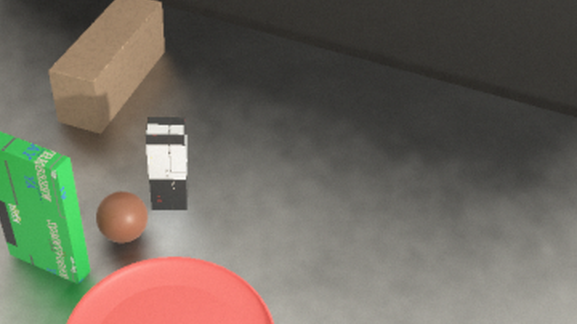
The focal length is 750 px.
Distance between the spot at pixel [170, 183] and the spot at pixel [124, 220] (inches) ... 1.9
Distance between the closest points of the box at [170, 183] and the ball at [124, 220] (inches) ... 0.4
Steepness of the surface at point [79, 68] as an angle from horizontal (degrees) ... 1
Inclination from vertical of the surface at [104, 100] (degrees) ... 0
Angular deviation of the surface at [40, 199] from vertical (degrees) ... 0
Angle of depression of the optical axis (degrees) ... 44
